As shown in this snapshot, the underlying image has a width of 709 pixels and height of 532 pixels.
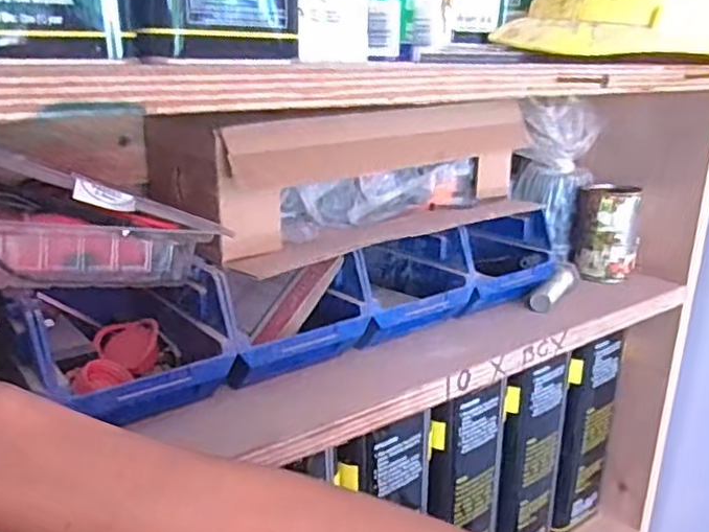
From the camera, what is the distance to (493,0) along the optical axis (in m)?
0.599

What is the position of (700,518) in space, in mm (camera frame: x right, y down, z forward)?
(367, 269, 677)

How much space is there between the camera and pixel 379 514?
9.26 inches

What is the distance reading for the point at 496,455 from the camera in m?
0.554

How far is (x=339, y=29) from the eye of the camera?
515mm

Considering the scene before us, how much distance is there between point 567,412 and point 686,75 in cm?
31.1

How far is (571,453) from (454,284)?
25.2 cm

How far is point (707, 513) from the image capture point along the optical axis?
670mm

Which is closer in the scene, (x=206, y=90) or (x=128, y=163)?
(x=206, y=90)

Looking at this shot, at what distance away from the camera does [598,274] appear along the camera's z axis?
1.994 feet

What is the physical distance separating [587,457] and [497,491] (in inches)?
5.90

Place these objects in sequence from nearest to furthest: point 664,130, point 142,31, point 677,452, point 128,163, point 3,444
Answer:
point 3,444 < point 142,31 < point 128,163 < point 664,130 < point 677,452

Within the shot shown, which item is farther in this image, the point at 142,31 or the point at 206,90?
the point at 142,31

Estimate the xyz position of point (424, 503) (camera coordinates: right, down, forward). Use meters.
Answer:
(0.055, 0.188, 0.504)

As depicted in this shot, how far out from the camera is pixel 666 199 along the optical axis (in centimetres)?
60.2

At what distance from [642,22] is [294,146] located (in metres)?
0.271

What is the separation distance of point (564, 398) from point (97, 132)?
1.501 feet

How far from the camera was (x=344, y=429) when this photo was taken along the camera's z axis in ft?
1.241

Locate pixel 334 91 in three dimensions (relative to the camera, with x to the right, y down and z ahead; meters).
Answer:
(-0.010, -0.086, 0.321)

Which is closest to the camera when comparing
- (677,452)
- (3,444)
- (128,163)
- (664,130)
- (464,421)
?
(3,444)

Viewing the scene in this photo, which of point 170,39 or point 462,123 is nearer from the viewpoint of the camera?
point 170,39

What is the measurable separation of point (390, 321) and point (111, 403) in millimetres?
189

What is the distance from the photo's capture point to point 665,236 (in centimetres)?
61.0
